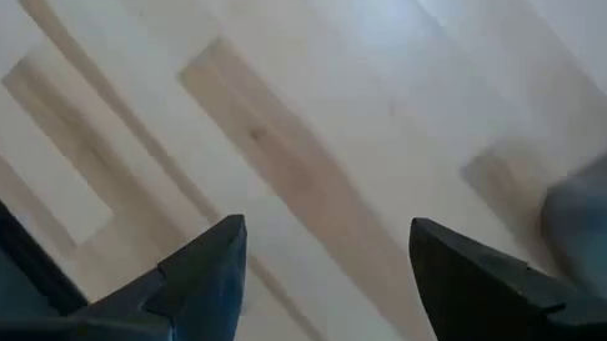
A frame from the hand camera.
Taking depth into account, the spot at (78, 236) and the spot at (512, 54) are 28 cm apart.
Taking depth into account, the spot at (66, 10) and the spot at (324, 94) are 16 cm apart.
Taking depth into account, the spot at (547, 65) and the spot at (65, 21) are 28 cm apart.
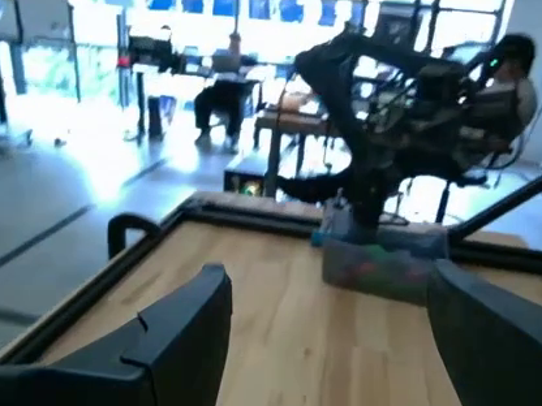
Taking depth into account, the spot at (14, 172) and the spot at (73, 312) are 377 cm apart.
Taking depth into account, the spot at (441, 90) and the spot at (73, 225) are 276 cm apart.
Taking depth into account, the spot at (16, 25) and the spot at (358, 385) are 519 cm apart.
